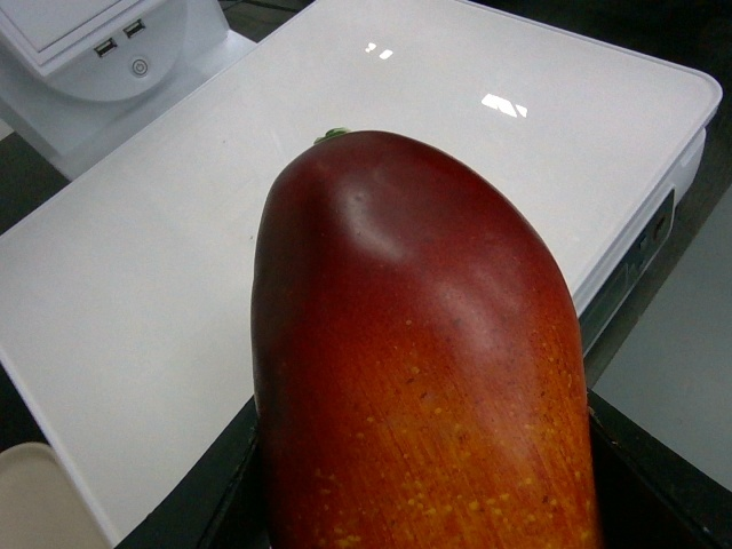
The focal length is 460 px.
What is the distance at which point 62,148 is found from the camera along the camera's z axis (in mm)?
336

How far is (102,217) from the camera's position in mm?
265

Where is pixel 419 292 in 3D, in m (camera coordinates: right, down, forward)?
(0.006, 0.001, 0.068)

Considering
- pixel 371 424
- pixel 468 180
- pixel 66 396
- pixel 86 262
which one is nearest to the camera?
pixel 371 424

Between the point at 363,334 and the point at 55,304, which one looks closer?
the point at 363,334

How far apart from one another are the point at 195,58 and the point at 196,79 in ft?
0.10

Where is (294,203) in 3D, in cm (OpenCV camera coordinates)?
(-1.5, -1.5, 8.3)

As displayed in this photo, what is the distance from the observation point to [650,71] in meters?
0.26

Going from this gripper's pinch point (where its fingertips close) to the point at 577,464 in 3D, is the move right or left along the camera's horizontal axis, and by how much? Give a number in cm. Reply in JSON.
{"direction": "right", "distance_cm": 2.1}

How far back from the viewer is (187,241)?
244mm

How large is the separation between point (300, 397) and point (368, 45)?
30.3 cm

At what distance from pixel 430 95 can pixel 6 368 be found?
267 mm

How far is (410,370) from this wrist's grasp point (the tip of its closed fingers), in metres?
0.04

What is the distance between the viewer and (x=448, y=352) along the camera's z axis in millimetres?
66

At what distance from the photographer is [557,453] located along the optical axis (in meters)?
0.07

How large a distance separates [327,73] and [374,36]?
1.85 inches

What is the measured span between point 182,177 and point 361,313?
9.56 inches

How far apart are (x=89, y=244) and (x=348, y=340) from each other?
9.67 inches

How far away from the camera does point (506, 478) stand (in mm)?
63

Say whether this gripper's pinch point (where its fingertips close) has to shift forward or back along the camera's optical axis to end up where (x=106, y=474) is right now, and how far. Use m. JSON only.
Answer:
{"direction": "forward", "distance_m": 0.084}

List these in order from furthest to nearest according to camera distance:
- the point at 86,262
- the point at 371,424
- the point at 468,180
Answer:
the point at 86,262 → the point at 468,180 → the point at 371,424

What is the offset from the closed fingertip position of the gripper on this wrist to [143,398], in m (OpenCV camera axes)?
(-0.109, 0.027, 0.099)

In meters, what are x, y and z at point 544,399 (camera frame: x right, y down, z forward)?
(0.025, 0.017, 0.068)

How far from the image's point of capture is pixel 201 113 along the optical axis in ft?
0.99

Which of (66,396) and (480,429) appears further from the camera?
(66,396)

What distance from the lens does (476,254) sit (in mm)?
73

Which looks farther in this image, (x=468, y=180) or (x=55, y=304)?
(x=55, y=304)
